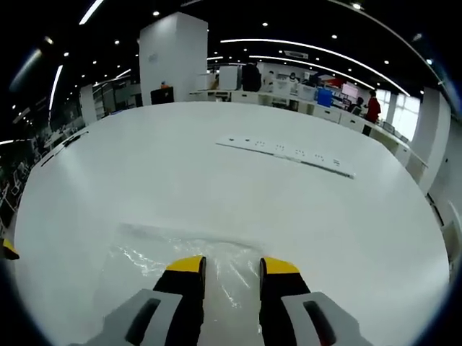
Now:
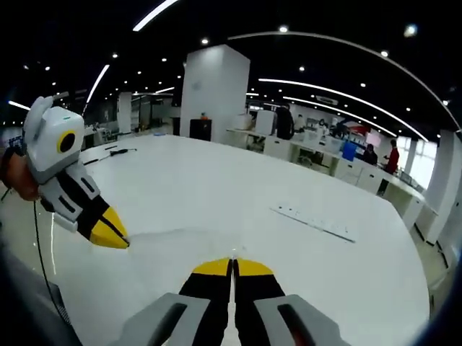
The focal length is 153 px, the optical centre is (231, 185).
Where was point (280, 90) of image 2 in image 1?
[245, 49]
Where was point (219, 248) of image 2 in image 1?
[129, 207]
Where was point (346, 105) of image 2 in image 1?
[317, 58]
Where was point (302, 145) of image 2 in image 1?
[273, 95]
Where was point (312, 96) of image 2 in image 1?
[280, 51]
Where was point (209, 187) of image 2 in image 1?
[146, 140]
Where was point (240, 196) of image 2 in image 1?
[180, 139]
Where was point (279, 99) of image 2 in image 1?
[245, 58]
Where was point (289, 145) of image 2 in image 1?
[257, 97]
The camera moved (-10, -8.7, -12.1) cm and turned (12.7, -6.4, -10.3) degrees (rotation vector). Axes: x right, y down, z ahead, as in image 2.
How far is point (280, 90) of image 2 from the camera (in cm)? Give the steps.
Same point in image 1: (245, 49)
Lens distortion: too large to triangulate
Depth ≈ 456.4 cm
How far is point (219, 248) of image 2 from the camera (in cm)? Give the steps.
Same point in image 1: (129, 207)
Lens distortion: too large to triangulate
Depth ≈ 30.1 cm
